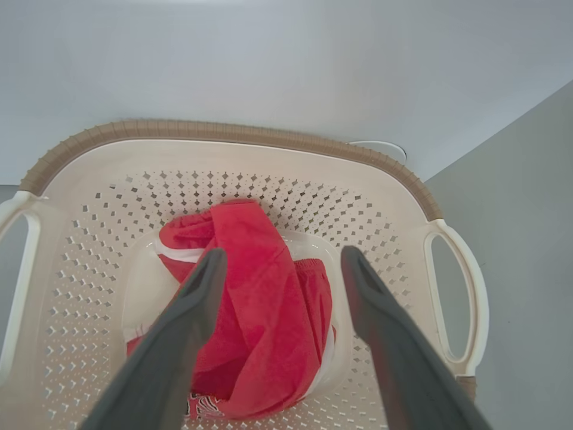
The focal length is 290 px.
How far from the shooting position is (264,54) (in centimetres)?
16.9

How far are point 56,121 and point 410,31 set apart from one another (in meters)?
0.23

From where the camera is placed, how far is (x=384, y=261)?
0.24 m

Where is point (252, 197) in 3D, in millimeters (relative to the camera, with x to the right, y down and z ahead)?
(-32, -16, 279)

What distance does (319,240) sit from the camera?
1.040ft

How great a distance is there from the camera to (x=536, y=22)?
162mm

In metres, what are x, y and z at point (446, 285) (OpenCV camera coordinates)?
(0.232, 0.103, 0.414)

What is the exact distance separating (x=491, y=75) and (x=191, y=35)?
19.5cm

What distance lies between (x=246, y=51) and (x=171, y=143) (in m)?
0.09

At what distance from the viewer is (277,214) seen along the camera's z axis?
0.988 ft

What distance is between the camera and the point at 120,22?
0.14 meters

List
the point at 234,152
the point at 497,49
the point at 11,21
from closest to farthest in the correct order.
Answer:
the point at 11,21
the point at 497,49
the point at 234,152

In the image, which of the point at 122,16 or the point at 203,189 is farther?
the point at 203,189

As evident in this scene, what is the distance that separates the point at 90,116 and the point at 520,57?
11.33 inches

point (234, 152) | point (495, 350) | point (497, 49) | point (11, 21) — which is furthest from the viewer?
point (495, 350)

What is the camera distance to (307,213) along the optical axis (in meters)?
0.30

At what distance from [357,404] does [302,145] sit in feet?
0.70

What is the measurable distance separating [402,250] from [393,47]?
143mm

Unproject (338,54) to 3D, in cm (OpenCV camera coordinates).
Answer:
(3.1, -9.4, 17.3)

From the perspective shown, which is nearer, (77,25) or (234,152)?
(77,25)

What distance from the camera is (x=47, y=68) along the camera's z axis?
0.16 meters

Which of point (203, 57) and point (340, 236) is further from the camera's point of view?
point (340, 236)

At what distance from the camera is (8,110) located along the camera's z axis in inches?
7.26
